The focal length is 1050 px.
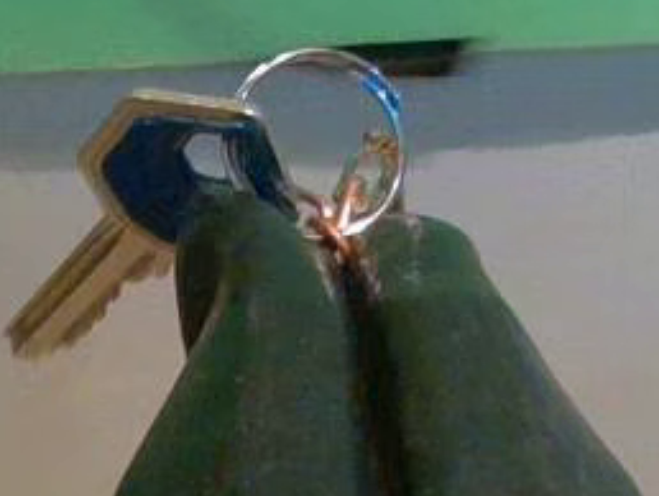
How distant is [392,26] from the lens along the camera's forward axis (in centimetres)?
40.6

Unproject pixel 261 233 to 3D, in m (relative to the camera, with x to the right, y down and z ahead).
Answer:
(-0.006, -0.001, 0.085)

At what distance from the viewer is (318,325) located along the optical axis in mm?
74

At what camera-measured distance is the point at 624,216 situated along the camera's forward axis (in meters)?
0.505

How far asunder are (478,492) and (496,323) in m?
0.017

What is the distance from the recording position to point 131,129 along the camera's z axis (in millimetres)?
106

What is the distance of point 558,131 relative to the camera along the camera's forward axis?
0.469 metres

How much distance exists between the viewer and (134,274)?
0.119 metres

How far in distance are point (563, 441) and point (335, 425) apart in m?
0.014

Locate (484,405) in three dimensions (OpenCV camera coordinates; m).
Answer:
(0.010, 0.010, 0.067)

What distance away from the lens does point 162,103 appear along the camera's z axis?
0.108 meters

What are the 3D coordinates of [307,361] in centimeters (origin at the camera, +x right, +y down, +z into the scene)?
(-0.2, 0.7, 6.9)

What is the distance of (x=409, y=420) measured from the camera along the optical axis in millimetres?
68

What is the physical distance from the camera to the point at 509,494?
0.062m
